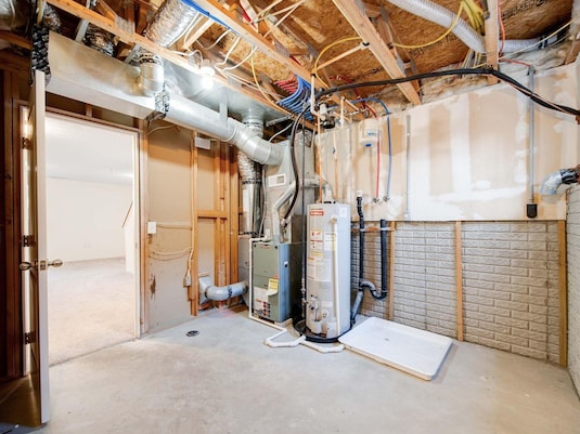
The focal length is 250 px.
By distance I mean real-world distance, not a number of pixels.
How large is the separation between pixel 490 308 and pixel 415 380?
1.04 metres

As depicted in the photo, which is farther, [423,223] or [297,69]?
[423,223]

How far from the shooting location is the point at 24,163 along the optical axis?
198 centimetres

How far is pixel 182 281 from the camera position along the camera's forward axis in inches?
117

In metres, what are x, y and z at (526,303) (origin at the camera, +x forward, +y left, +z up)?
(2.07, -1.97, -0.72)

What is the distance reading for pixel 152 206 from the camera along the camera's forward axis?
2748 mm

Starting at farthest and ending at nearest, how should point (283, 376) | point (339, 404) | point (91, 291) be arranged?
point (91, 291)
point (283, 376)
point (339, 404)

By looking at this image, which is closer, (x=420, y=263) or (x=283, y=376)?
(x=283, y=376)

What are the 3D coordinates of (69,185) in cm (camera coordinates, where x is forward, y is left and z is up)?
(753, 639, 90)

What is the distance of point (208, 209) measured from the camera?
3.30 meters

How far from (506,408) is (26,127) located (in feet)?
12.2

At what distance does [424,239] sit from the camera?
2583 millimetres

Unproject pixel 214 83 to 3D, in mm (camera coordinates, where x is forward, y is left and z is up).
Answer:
(2478, 723, 1273)

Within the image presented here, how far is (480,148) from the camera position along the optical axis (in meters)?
2.29

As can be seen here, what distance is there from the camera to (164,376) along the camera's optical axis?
1.91 meters

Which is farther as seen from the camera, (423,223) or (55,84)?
(423,223)

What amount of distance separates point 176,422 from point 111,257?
8.52m

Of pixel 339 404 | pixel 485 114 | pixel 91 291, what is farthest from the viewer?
pixel 91 291

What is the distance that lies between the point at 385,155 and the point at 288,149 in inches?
46.6

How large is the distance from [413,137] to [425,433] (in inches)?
96.7

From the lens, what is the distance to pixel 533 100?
2.02 meters

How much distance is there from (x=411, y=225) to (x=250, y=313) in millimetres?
2095

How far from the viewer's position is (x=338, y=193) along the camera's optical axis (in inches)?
124
